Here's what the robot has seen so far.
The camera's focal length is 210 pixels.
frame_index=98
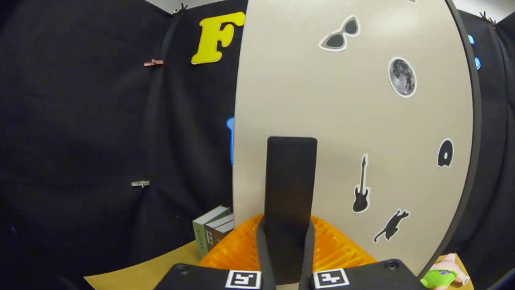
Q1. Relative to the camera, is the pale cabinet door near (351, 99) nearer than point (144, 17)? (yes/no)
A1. yes

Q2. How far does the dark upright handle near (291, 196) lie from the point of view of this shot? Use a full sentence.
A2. In camera coordinates, the dark upright handle near (291, 196) has a depth of 12.5 centimetres.

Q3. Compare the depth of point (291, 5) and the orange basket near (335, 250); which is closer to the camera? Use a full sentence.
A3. Between the orange basket near (335, 250) and point (291, 5), the nearer to the camera turns out to be the orange basket near (335, 250).

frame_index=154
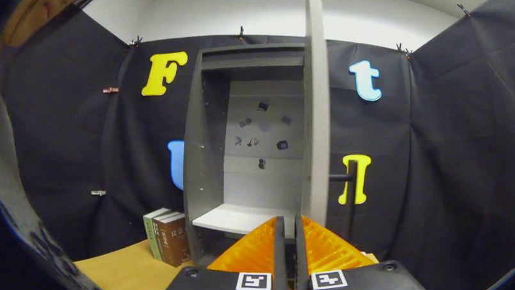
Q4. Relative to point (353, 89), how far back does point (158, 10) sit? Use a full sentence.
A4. Along the optical axis, point (158, 10) lies beyond point (353, 89) by 33.6 centimetres.

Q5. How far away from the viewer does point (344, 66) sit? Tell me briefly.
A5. Measured from the camera, point (344, 66) is 78.6 centimetres away.

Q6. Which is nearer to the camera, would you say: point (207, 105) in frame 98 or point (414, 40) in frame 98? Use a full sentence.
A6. Of point (207, 105) in frame 98 and point (414, 40) in frame 98, the one in front from the camera's view is point (414, 40) in frame 98.

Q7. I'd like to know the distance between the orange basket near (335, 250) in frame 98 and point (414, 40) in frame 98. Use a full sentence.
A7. The direct distance between the orange basket near (335, 250) in frame 98 and point (414, 40) in frame 98 works out to 21.8 centimetres.

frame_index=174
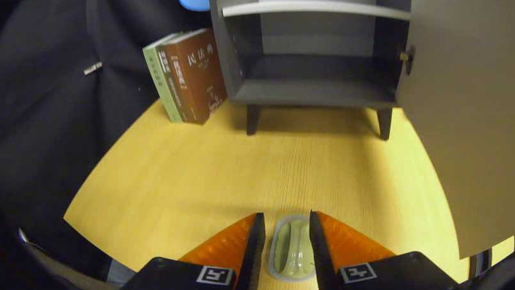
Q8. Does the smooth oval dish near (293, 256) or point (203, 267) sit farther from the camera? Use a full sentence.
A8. For the smooth oval dish near (293, 256) versus point (203, 267), the deeper object is the smooth oval dish near (293, 256).

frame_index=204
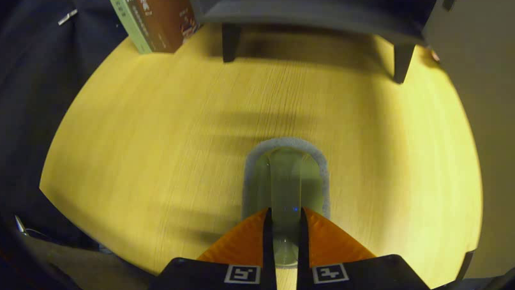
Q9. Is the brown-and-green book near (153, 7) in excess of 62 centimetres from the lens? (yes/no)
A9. no

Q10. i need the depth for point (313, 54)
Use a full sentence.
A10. From the viewpoint of this photo, point (313, 54) is 35.0 centimetres away.

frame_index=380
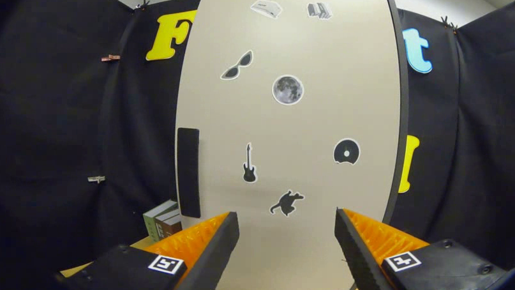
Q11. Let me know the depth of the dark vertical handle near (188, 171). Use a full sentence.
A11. Along the camera's viewing axis, the dark vertical handle near (188, 171) is 31.7 centimetres out.

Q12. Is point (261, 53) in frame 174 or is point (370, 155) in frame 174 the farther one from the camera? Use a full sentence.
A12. From the camera's viewpoint, the farther of point (261, 53) in frame 174 and point (370, 155) in frame 174 is point (261, 53) in frame 174.

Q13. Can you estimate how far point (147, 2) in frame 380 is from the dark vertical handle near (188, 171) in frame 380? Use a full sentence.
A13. Measured point to point, the dark vertical handle near (188, 171) in frame 380 and point (147, 2) in frame 380 are 136.8 centimetres apart.

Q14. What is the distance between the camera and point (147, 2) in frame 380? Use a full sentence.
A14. Point (147, 2) in frame 380 has a depth from the camera of 89.3 centimetres.

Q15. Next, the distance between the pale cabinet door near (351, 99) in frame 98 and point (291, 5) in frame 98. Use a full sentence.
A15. The estimated distance from point (291, 5) in frame 98 to the pale cabinet door near (351, 99) in frame 98 is 11.2 centimetres.

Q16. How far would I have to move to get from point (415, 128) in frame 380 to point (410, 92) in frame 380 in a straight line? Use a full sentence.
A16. Measured in 3D, the distance from point (415, 128) in frame 380 to point (410, 92) in frame 380 is 18.9 centimetres.

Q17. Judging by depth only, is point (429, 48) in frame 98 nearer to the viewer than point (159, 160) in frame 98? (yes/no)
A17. yes

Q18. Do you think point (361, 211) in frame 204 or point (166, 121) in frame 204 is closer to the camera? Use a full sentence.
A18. Between point (361, 211) in frame 204 and point (166, 121) in frame 204, the one more in the foreground is point (361, 211) in frame 204.

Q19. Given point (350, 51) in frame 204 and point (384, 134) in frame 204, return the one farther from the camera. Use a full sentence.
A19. Of point (350, 51) in frame 204 and point (384, 134) in frame 204, the one farther from the camera is point (350, 51) in frame 204.

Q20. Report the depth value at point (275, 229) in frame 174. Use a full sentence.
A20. From the look of it, point (275, 229) in frame 174 is 32.3 centimetres from the camera.

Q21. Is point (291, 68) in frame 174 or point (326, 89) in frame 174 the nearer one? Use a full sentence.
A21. Comparing how far point (291, 68) in frame 174 and point (326, 89) in frame 174 are from the camera, the nearer is point (326, 89) in frame 174.

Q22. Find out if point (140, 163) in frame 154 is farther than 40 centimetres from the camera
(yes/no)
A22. yes

